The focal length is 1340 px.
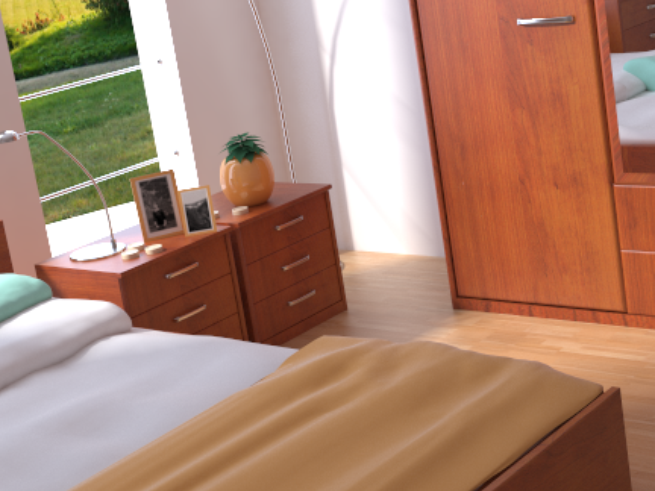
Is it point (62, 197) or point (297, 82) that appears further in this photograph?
point (62, 197)

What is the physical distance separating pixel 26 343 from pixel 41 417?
0.39 meters

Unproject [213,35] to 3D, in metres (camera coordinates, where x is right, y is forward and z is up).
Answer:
(-0.42, 4.87, 0.76)

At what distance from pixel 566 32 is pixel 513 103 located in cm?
29

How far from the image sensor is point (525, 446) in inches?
99.2

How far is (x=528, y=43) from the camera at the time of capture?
3.79 metres

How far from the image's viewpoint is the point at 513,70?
3854mm

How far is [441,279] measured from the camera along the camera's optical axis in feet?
15.0

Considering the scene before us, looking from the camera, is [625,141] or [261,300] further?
[261,300]

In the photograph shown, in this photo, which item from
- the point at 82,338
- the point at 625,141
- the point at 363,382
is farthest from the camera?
the point at 625,141

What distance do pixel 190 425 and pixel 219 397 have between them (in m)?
0.20

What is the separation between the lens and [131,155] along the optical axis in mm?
6685

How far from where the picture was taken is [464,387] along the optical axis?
2782 mm

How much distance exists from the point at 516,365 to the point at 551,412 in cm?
23

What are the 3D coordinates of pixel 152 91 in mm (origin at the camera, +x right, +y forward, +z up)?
(-633, 4869, 558)

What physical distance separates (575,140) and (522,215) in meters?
0.32

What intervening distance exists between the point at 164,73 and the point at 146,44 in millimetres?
127

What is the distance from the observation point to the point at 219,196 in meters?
4.41

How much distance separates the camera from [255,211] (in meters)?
4.12

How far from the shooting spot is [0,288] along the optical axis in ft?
11.8

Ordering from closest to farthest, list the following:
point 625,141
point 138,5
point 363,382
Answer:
point 363,382 < point 625,141 < point 138,5

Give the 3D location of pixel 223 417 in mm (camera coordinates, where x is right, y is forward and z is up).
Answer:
(-211, 2779, -350)
